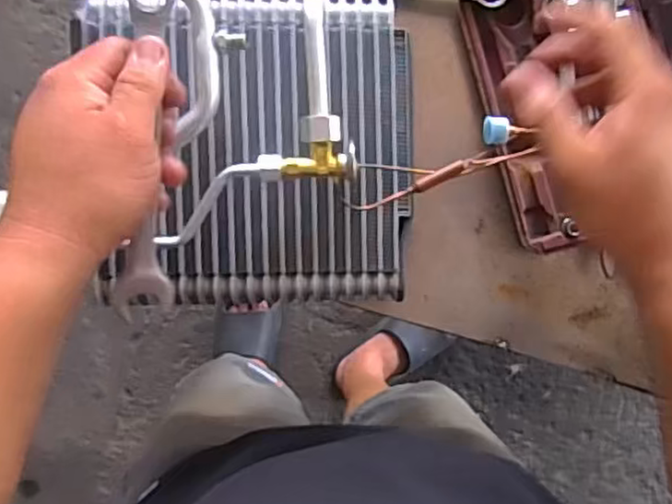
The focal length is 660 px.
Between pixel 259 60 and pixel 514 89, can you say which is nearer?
pixel 514 89

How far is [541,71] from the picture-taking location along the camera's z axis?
341 mm

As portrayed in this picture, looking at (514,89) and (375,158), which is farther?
(375,158)

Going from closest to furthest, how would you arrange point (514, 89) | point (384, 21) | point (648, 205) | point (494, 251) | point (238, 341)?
1. point (648, 205)
2. point (514, 89)
3. point (384, 21)
4. point (494, 251)
5. point (238, 341)

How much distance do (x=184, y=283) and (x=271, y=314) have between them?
852mm

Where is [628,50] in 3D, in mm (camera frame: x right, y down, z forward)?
(152, -105, 324)

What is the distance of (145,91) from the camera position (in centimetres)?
37.5

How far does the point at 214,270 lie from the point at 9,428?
18.8 centimetres

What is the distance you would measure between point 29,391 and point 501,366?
113.0cm

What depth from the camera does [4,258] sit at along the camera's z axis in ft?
1.122

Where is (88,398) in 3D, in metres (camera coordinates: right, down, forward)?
(-0.479, 0.291, 1.401)

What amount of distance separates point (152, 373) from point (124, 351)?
0.070 meters

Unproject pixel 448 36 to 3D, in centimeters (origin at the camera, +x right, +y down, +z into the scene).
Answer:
(10.1, -19.0, 57.4)

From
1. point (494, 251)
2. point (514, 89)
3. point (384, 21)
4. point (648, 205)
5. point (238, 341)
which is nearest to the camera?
point (648, 205)

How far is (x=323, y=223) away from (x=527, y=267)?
0.202m

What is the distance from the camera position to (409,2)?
0.584m

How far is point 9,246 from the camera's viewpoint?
343 millimetres

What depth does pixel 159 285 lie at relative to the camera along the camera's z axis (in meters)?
0.424

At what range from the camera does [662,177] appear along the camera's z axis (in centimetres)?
30.7

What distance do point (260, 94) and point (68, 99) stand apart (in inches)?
6.60

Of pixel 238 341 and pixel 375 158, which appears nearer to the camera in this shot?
pixel 375 158

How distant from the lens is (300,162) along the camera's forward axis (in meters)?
0.465

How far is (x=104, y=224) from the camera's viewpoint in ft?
1.184
